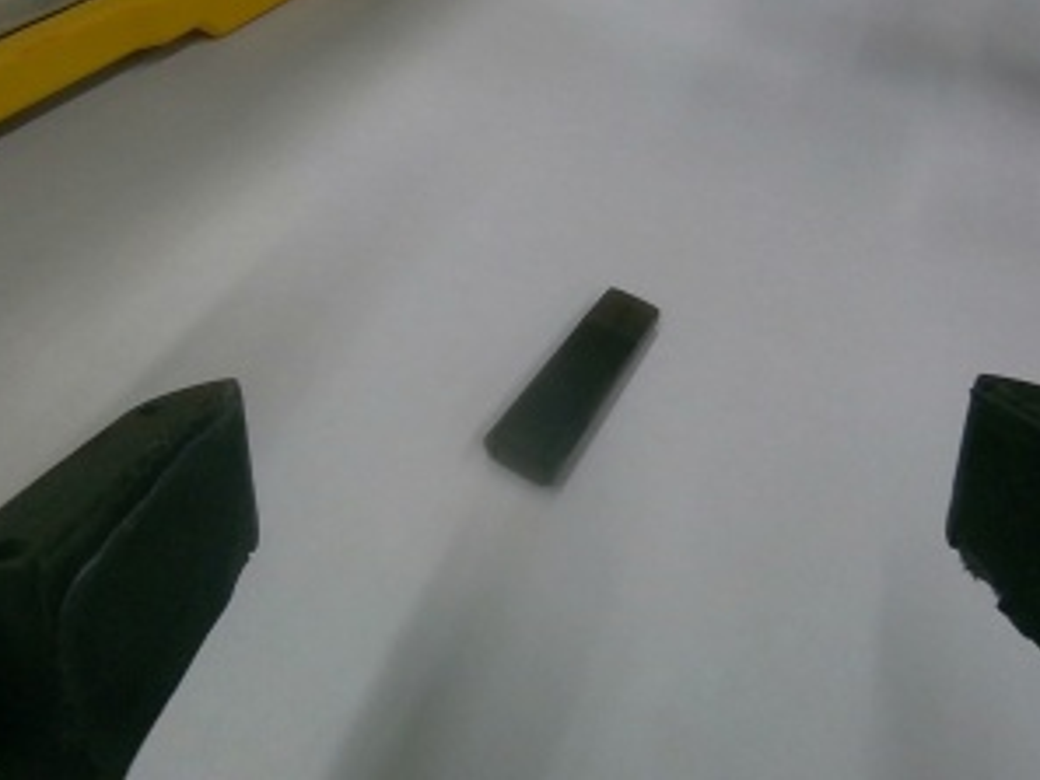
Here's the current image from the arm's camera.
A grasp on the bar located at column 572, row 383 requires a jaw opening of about 2 cm.
